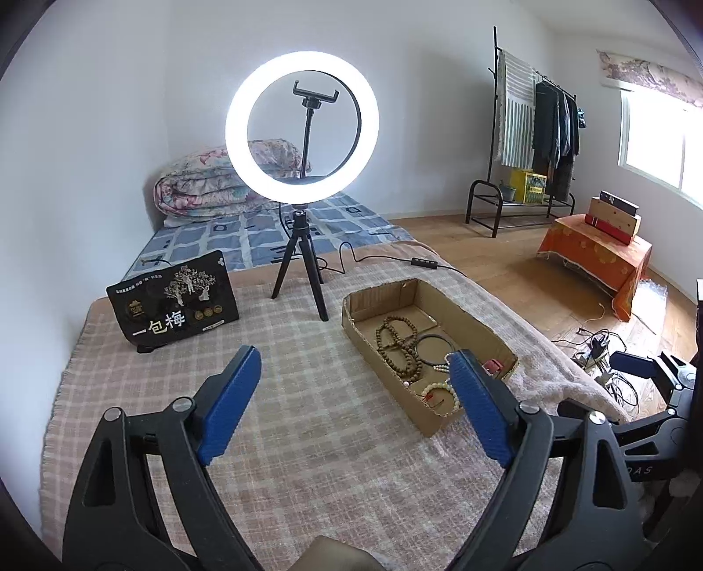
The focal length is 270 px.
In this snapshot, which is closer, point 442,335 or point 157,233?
point 442,335

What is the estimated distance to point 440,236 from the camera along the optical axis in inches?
70.40

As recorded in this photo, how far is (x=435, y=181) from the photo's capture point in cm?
202.0

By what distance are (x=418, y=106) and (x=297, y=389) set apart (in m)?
2.00

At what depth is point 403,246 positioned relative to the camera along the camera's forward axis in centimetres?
80.0

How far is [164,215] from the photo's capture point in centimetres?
112.9

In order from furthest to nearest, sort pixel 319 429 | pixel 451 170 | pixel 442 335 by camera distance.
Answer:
pixel 451 170 > pixel 442 335 > pixel 319 429

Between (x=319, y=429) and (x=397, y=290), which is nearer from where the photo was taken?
(x=319, y=429)

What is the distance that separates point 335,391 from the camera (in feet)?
1.17

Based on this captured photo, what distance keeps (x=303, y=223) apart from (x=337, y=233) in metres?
0.46

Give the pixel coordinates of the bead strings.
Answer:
(398, 340)

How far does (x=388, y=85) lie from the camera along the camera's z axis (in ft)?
4.96

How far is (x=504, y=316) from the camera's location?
1.617 feet

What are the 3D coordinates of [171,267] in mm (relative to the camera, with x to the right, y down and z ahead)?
(-298, -16, 376)

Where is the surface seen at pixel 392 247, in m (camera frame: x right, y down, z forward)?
(0.116, -0.086, 0.781)

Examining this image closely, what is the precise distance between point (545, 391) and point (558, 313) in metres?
0.98

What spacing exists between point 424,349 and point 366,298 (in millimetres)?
133

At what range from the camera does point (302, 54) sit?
0.926 feet
